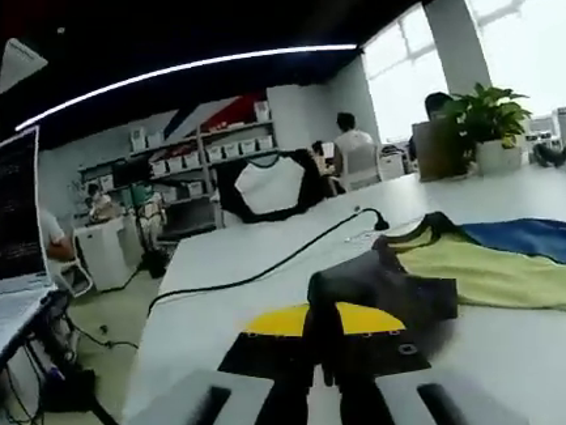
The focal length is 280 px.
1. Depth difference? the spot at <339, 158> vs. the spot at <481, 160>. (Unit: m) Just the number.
1.98
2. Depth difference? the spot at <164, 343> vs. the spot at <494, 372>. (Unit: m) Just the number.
0.20
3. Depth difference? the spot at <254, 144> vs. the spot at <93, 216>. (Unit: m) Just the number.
1.65
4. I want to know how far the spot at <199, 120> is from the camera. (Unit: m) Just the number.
5.07
